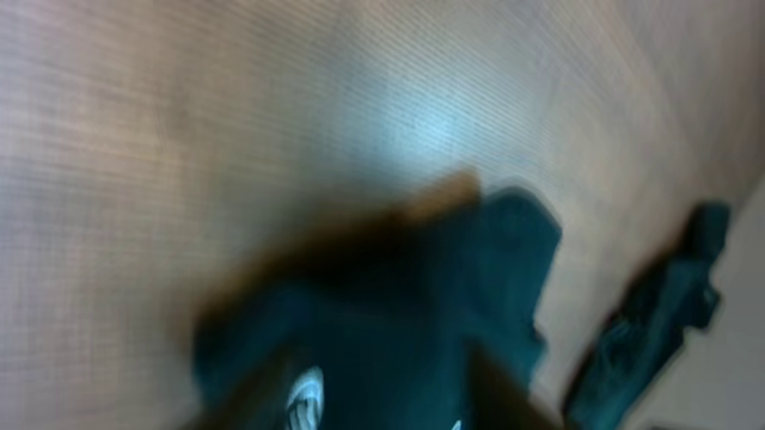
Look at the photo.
1. my fingertips and the fabric near (439, 296): how far apart (m)?
The gap between the jaw tips and the fabric near (439, 296) is about 0.066m.
